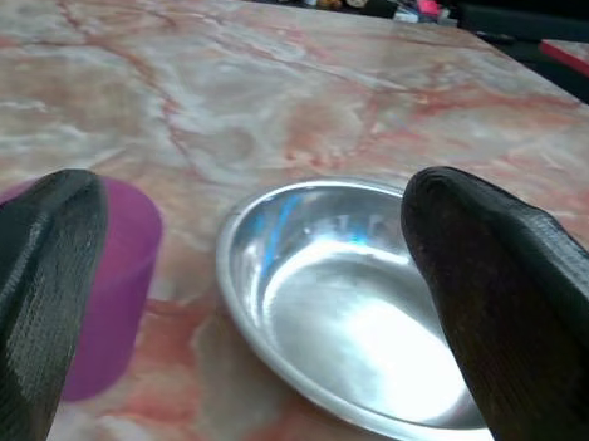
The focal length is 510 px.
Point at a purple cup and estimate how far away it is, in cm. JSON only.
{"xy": [117, 346], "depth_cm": 21.7}
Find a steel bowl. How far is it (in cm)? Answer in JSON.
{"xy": [323, 285], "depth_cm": 29.8}
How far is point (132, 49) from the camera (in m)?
0.63
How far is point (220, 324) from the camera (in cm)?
27.1
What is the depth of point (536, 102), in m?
0.66
